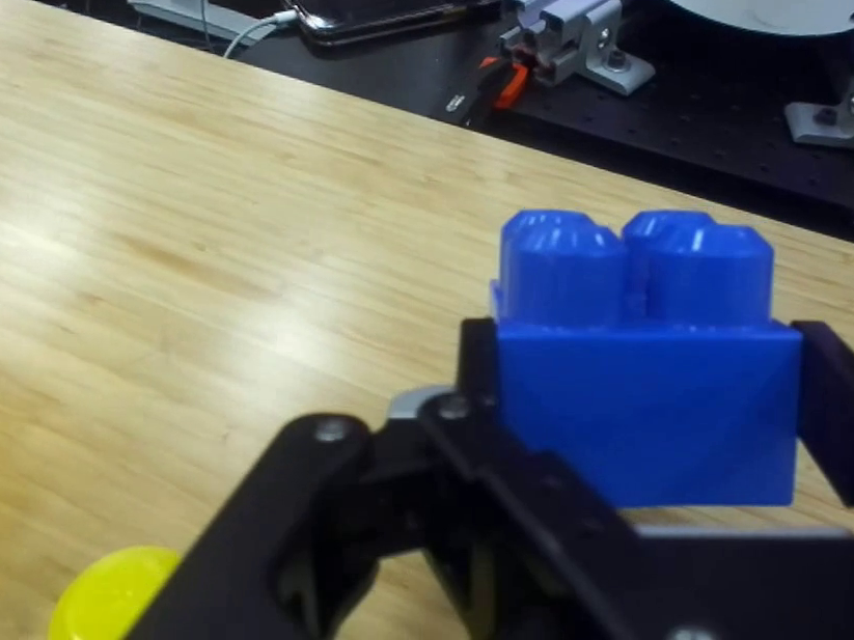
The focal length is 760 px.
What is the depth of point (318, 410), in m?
0.235
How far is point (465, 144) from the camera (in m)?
0.347
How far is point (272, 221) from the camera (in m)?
0.296
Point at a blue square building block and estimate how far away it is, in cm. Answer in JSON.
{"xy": [650, 413], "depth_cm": 15.1}
